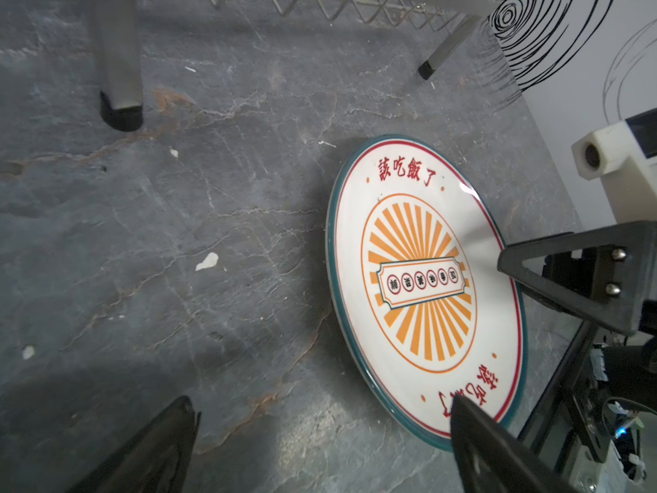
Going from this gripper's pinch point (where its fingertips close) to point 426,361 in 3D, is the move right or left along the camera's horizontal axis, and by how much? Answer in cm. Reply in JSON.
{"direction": "right", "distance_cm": 6.7}

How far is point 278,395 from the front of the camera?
0.130m

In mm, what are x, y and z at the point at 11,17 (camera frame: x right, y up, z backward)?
(-133, 90, -115)

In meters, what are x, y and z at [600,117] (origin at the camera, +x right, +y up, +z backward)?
(0.489, 0.217, -0.507)

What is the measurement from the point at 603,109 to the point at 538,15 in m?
0.211

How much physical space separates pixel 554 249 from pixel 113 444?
10.24 inches

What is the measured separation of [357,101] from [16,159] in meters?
0.210

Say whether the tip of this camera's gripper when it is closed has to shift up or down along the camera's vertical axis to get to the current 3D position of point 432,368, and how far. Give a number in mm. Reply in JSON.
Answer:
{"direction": "down", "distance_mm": 23}

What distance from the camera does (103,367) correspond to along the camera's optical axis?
9.9cm

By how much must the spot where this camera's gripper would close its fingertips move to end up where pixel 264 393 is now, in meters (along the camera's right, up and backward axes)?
(-0.028, -0.012, -0.033)

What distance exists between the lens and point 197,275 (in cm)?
12.6

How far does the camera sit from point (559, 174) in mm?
563

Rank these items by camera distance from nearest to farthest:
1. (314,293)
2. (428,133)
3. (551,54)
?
(314,293)
(428,133)
(551,54)

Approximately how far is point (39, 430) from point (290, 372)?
0.294 feet

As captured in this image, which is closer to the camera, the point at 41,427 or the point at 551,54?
the point at 41,427

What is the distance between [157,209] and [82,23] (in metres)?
0.092

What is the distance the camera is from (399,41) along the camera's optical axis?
31.0cm

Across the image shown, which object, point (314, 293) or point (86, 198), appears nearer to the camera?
point (86, 198)

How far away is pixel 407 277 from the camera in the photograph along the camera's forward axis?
196mm

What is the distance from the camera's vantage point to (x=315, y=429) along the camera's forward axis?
0.135 metres

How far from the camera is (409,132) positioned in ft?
0.872

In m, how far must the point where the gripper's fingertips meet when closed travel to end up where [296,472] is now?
0.056

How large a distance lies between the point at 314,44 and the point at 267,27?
41mm

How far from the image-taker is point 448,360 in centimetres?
19.3

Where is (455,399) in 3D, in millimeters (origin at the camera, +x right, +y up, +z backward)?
(42, -48, -92)

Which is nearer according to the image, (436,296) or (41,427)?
(41,427)

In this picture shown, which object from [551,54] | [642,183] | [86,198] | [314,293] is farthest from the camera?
[551,54]
